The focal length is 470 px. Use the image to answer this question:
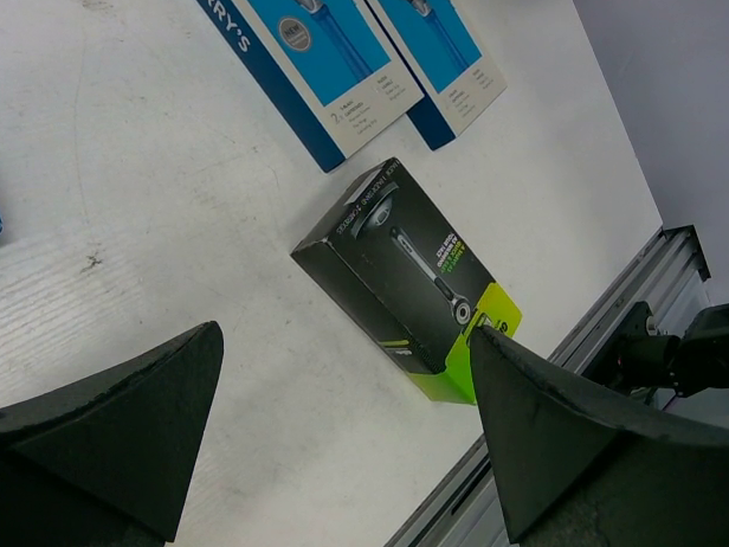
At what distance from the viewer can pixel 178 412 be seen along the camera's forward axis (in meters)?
0.112

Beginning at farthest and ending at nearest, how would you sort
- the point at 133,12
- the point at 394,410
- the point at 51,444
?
the point at 394,410
the point at 133,12
the point at 51,444

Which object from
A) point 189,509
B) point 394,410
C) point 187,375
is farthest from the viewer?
point 394,410

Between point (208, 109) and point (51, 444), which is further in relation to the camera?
point (208, 109)

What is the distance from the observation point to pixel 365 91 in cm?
37.2

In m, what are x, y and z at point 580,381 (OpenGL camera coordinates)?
(0.045, -0.023, -0.097)

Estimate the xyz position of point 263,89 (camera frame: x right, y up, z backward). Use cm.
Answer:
(-7.8, 14.2, -35.8)

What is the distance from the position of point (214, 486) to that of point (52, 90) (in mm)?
266

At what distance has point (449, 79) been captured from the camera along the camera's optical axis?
0.431m

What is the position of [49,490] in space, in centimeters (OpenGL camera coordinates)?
(-4.6, -3.2, -6.6)

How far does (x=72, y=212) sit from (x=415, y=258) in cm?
22.7

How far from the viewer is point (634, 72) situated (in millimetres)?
707

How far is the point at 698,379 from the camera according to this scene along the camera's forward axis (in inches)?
19.08

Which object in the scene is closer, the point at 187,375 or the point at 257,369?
the point at 187,375

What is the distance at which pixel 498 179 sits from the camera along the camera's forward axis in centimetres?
50.2

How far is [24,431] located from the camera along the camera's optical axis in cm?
6.4

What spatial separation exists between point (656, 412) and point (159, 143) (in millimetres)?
318

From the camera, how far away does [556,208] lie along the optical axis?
1.823 ft

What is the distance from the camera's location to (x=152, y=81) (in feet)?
1.032

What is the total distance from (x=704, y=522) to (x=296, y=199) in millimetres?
334

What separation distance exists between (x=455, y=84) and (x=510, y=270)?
19.5cm

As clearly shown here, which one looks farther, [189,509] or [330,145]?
[330,145]

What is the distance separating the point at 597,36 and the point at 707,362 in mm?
522
